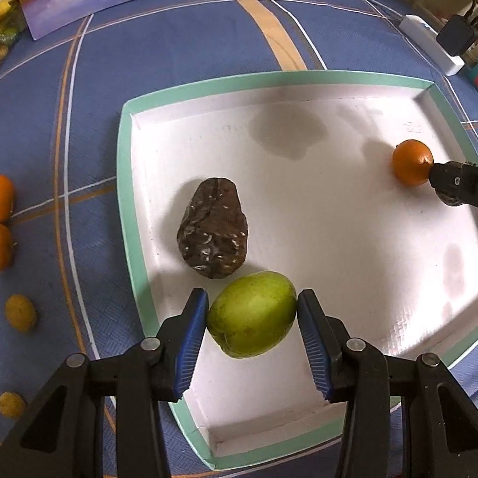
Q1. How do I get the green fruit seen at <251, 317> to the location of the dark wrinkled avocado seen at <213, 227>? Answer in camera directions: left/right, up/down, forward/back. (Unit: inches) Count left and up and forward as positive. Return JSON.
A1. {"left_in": 0.7, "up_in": 1.4, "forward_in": 0.9}

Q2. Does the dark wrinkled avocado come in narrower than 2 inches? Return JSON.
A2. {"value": true}

